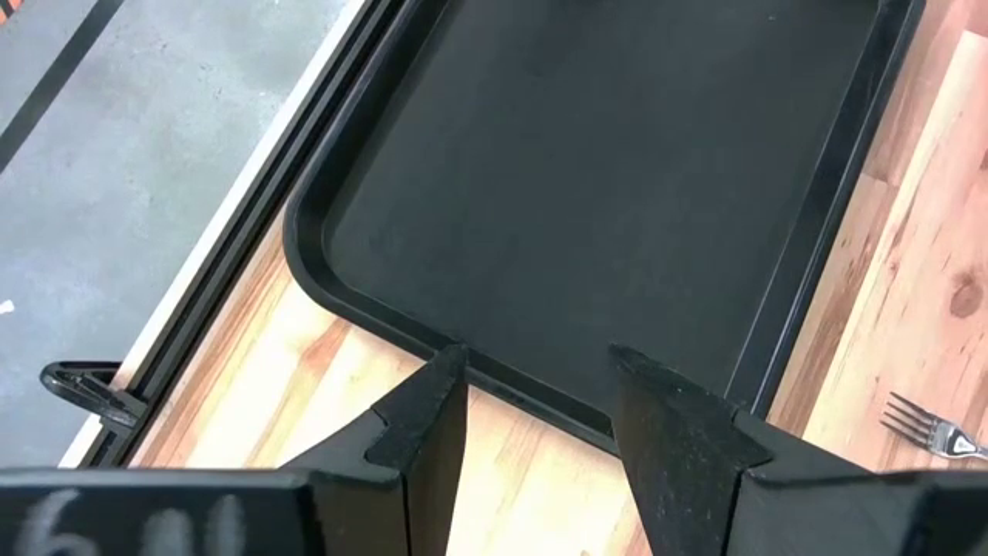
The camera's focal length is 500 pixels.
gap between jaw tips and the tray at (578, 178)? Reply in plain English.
About 28.7 centimeters straight-line.
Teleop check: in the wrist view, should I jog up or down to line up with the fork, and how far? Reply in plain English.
Jog 14.7 centimeters down.
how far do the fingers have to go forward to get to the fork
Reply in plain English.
18.4 centimeters.
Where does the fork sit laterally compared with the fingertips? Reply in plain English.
26.9 centimeters to the right to line up with the fork.
